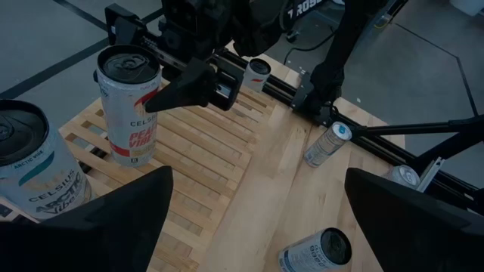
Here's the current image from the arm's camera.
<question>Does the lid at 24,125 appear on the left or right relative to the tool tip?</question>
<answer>Hmm, left.</answer>
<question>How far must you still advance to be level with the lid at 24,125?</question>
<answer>That'd be 6.3 cm.</answer>
